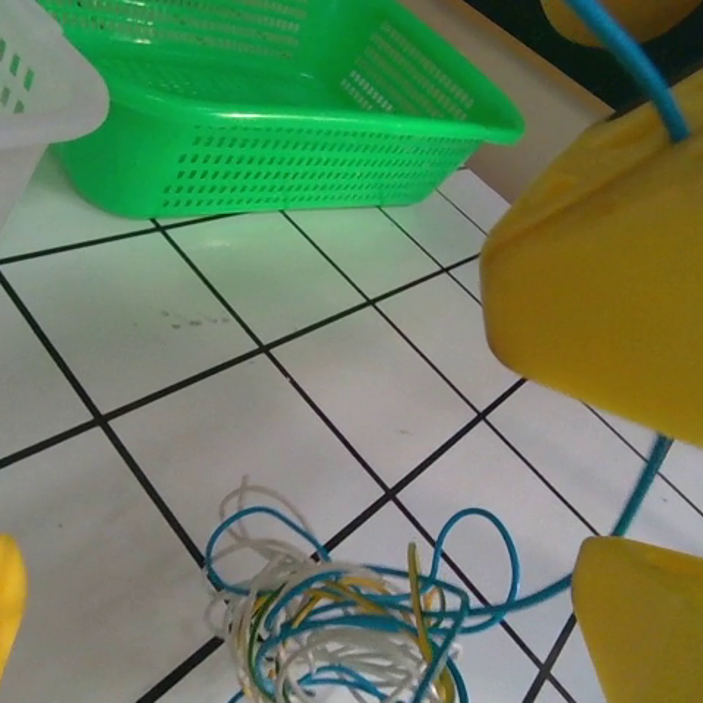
Query: The green basket near (x=328, y=131) right or left of gripper?
Result: Right.
Query: Will moving the gripper forward by 21 inches undershoot the green basket near (x=328, y=131) at the fingertips? Yes or no?
Result: No.
